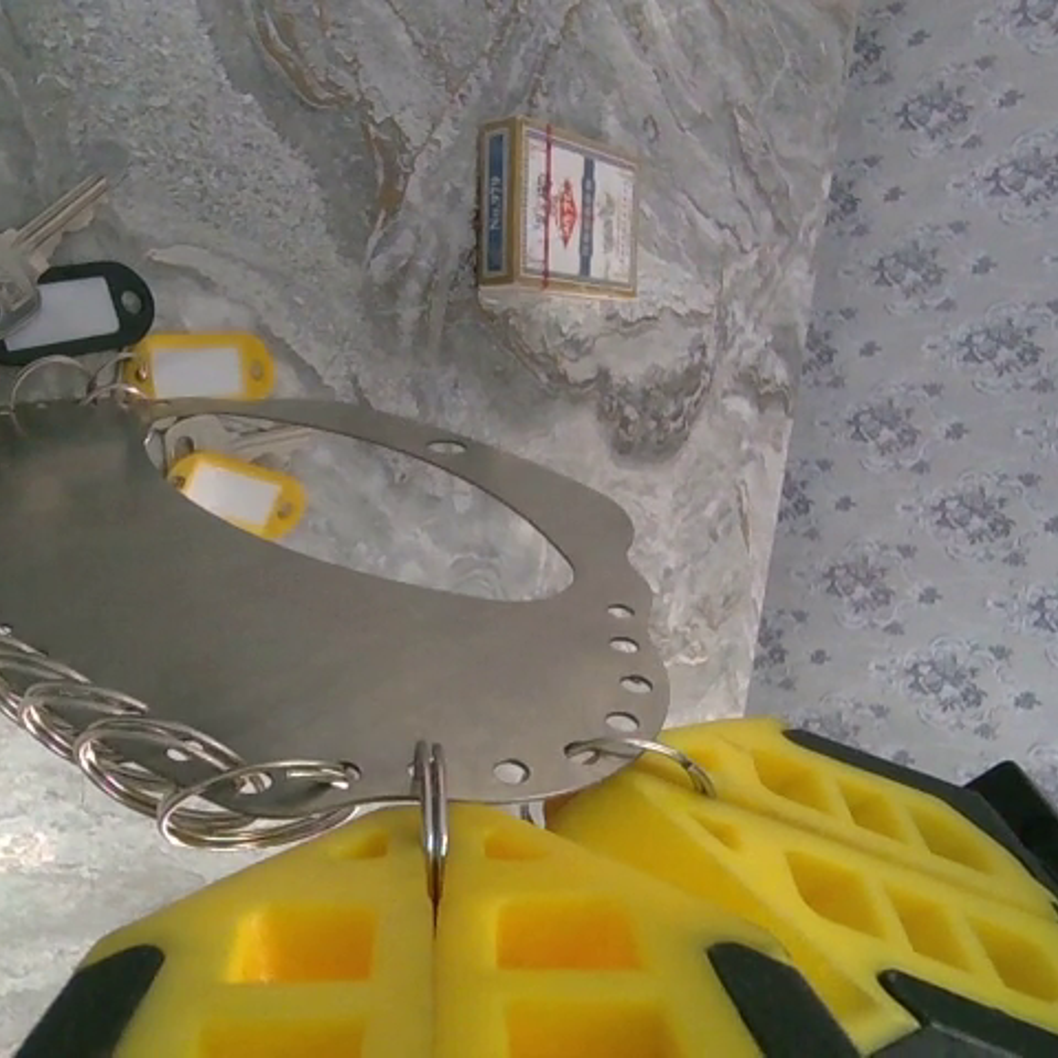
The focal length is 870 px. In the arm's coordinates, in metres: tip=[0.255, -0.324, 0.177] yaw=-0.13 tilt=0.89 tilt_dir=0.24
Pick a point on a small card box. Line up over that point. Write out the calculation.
Small card box: at (556, 210)
Spot straight below the gripper: (304, 798)
Offset right in the image ~ 0.226 m
Offset up in the image ~ 0.116 m
Image right, in the arm's axes = (cos(yaw), sin(yaw)) = (cos(-0.13), sin(-0.13)) = (0.992, -0.130)
Image up, in the arm's axes = (-sin(yaw), cos(yaw)) = (0.130, 0.992)
Move = offset right * image right + offset up * image up = 0.226 * (0.992, -0.130) + 0.116 * (0.130, 0.992) = (0.239, 0.086) m
Target = tip + move = (0.255, -0.324) + (0.239, 0.086) = (0.494, -0.238) m
Length of the move = sqrt(0.239**2 + 0.086**2) = 0.254 m
Lined up before moving (within 0.02 m)? 0.254 >= 0.02, so no
